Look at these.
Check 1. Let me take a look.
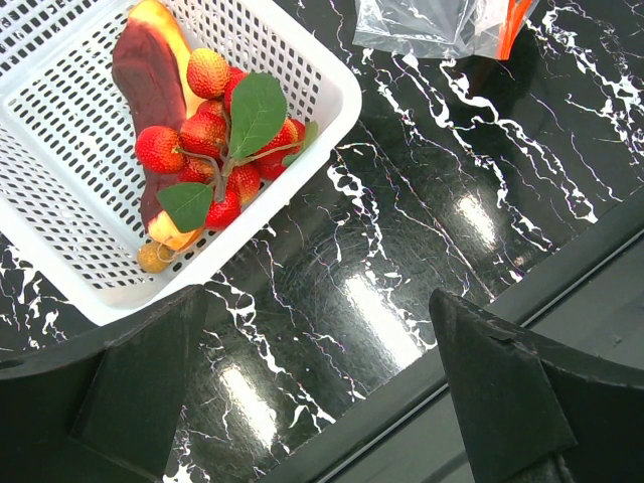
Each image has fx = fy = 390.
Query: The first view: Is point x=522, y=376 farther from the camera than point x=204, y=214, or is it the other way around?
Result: point x=204, y=214
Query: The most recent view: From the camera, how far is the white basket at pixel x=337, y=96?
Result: 31.0 cm
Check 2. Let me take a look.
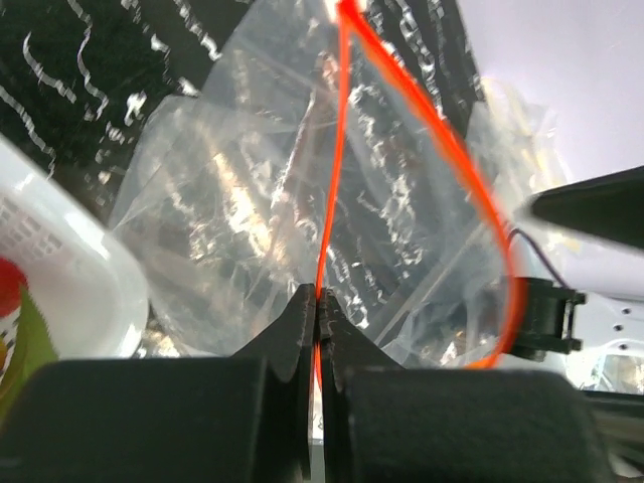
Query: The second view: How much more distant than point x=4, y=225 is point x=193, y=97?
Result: 12.1 cm
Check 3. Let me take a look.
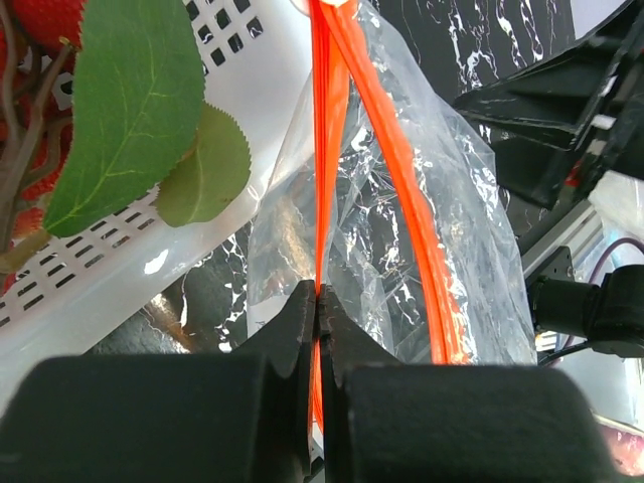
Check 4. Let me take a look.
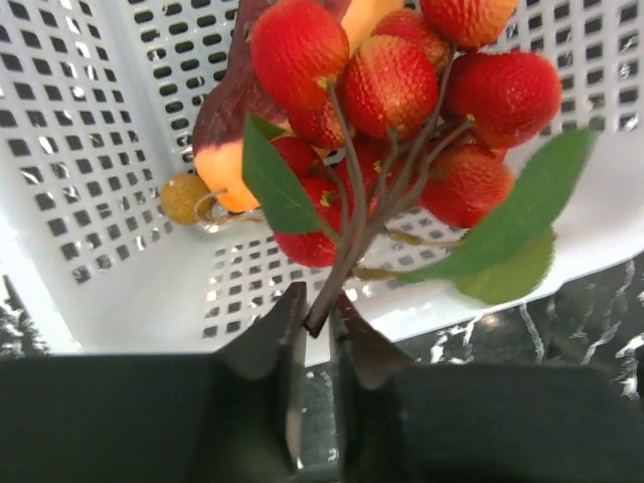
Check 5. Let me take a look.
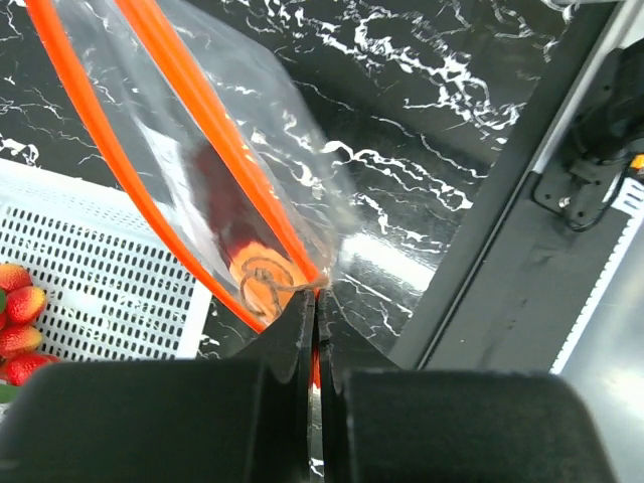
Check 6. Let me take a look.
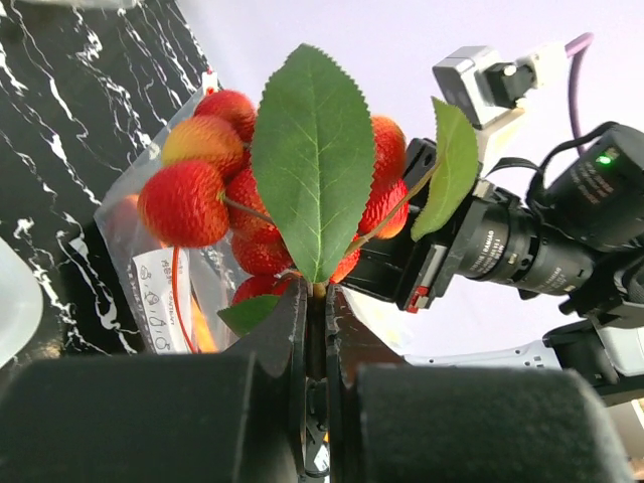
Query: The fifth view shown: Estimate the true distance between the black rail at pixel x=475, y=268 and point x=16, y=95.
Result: 59.4 cm
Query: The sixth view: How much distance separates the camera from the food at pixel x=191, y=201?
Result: 14.2 cm
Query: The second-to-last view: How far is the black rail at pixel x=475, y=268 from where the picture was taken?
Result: 44.1 cm
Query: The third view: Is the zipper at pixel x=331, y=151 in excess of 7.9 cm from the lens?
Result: yes
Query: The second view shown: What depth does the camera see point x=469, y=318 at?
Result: 48.4 cm
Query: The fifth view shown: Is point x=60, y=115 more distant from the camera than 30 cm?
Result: yes
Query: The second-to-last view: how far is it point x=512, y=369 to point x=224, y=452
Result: 46.6 cm
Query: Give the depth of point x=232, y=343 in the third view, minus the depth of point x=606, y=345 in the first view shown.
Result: -11.7 cm
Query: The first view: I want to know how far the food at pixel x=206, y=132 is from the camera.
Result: 29.9 cm
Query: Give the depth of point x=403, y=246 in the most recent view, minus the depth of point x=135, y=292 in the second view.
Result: 7.5 cm
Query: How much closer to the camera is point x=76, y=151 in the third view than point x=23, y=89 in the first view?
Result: 32.4 cm
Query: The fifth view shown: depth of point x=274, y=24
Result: 46.9 cm
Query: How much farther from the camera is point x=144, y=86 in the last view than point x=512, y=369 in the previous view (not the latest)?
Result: 11.9 cm
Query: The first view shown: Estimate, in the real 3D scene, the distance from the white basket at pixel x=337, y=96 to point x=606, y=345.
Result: 34.3 cm
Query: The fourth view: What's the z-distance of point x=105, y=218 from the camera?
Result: 17.5 cm
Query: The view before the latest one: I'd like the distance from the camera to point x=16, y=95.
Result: 48.3 cm
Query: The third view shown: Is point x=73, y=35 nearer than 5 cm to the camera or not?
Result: no
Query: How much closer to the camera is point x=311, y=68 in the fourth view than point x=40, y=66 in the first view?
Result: 25.7 cm
